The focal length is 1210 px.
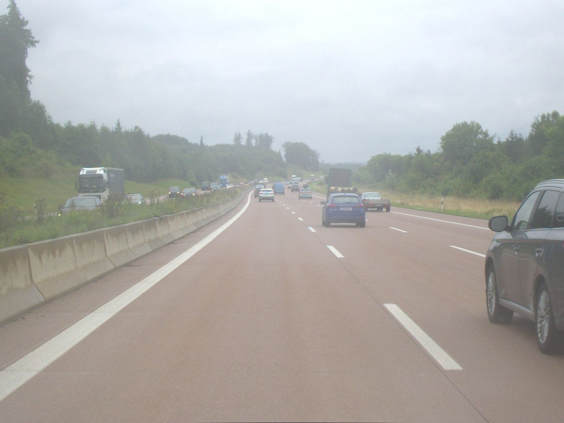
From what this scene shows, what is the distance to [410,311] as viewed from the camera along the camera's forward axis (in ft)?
50.5

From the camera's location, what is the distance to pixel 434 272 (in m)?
23.1

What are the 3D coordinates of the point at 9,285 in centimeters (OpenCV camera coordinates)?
(-320, 87, 1419)

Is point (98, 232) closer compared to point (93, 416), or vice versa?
point (93, 416)

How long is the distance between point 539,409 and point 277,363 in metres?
2.96

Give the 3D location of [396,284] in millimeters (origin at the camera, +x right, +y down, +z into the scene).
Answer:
(1850, 1187, 19592)

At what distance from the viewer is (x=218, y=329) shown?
1343 cm

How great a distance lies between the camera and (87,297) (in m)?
17.3

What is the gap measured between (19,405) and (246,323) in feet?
18.5

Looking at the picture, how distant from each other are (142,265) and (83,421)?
16.3 meters

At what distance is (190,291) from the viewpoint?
18305mm

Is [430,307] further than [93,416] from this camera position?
Yes

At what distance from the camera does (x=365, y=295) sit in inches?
706

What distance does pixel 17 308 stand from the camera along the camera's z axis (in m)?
14.1

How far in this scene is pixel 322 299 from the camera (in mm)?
17184

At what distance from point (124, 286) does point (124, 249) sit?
5227 millimetres

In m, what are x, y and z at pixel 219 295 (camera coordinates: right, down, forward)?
(-0.92, 1.23, 17.73)

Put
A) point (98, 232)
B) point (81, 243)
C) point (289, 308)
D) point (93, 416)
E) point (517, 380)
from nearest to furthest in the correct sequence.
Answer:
point (93, 416) < point (517, 380) < point (289, 308) < point (81, 243) < point (98, 232)

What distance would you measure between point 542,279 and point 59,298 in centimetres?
708

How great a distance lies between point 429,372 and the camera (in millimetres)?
10254

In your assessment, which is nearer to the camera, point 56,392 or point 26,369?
point 56,392

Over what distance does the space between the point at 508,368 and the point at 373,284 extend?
30.6 ft

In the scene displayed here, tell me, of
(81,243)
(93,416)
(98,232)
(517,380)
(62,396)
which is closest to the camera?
(93,416)
